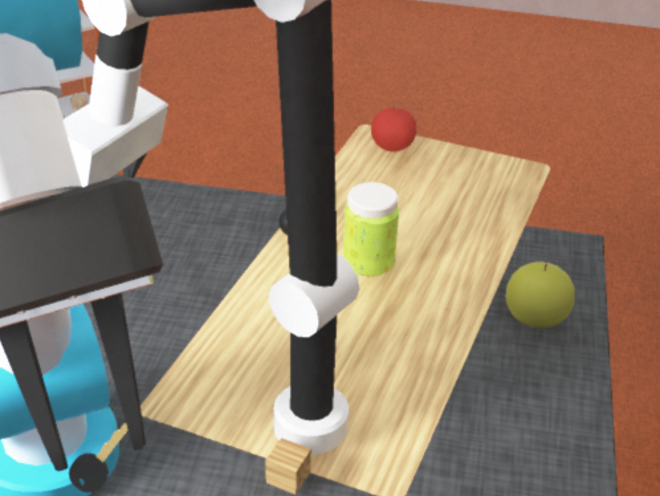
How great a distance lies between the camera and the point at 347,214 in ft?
4.080

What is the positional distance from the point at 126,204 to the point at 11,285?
8.7cm

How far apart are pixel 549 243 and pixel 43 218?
2.841 ft

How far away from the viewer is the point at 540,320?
3.864 feet

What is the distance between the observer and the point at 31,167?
24.22 inches

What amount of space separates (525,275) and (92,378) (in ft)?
1.707

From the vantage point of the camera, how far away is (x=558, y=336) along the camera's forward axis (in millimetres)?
1203

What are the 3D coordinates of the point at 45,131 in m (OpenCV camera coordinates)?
(-0.175, -0.072, 0.626)

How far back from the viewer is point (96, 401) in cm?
94.3

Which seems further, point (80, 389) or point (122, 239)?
point (80, 389)

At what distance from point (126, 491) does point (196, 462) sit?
0.249 feet

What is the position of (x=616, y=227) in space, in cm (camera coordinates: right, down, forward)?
(80.6, -5.8, 288.6)

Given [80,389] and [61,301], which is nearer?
[61,301]

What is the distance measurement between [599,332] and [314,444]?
0.393 metres

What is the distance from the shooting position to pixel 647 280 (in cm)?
269.2

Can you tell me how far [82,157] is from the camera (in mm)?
998

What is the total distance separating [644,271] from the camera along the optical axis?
8.939 feet

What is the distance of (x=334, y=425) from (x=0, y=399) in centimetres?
32.8

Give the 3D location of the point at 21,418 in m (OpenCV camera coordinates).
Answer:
(-0.278, 0.153, 0.911)

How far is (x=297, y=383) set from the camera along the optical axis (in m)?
1.007
